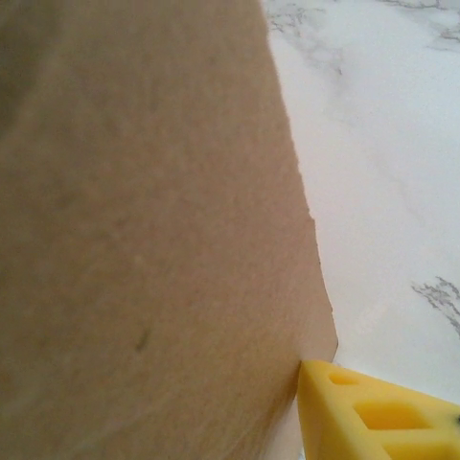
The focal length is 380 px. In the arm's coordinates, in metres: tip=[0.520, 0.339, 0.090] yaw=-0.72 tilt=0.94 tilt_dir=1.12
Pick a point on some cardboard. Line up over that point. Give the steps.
Cardboard: at (69, 134)
Spot straight below the gripper: (223, 378)
Offset right in the image ≈ 0.011 m, after correcting for the viewing angle (in raw pixels, the point is left of the landing spot)
Offset up in the image ≈ 0.015 m
Image right, in the arm's axes = (cos(yaw), sin(yaw)) = (cos(-0.72), sin(-0.72)) = (0.752, -0.659)
Image up, in the arm's axes = (-sin(yaw), cos(yaw)) = (0.659, 0.752)
Move = offset right · image right + offset up · image up = 0.011 · (0.752, -0.659) + 0.015 · (0.659, 0.752) = (0.018, 0.004) m
Goal = tip + move = (0.520, 0.339) + (0.018, 0.004) = (0.538, 0.343) m
Length of the move = √(0.018² + 0.004²) = 0.018 m
Lined up before the move (within 0.02 m)? 0.018 < 0.02, so yes
